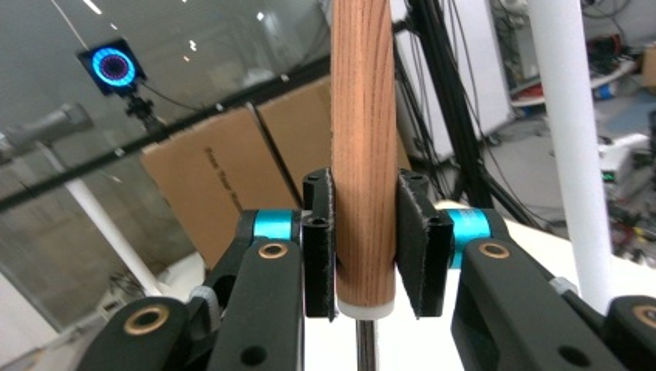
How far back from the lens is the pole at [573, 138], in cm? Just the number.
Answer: 17
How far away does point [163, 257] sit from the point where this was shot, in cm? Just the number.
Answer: 268
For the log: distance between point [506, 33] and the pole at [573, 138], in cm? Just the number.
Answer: 299
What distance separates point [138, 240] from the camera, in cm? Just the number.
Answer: 259
